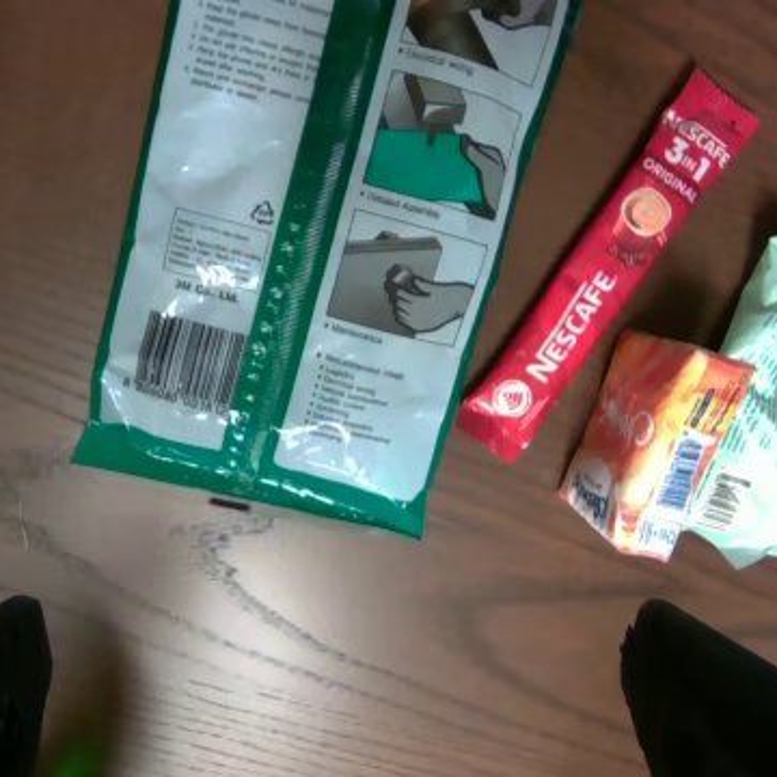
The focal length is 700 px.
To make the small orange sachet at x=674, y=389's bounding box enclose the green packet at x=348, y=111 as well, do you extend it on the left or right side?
Left.
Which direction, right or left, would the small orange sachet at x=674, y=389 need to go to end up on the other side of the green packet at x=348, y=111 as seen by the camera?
Left.
